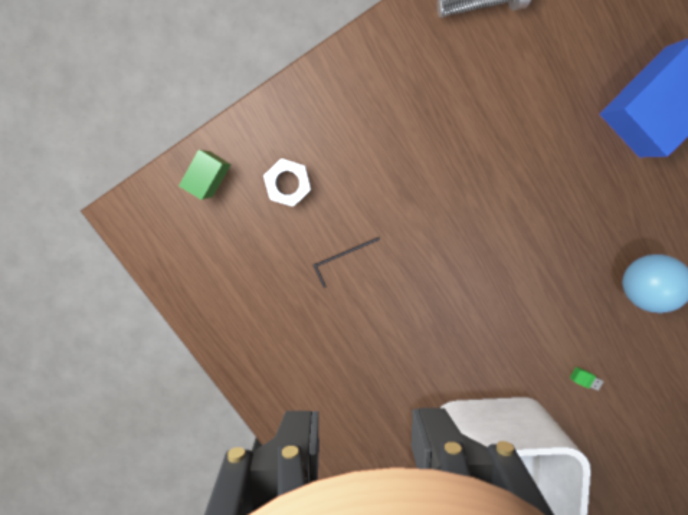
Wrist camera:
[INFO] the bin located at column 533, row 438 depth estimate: 0.409 meters
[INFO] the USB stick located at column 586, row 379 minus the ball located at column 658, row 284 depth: 0.064 meters
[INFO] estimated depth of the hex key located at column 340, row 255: 0.442 meters
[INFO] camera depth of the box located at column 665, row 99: 0.379 meters
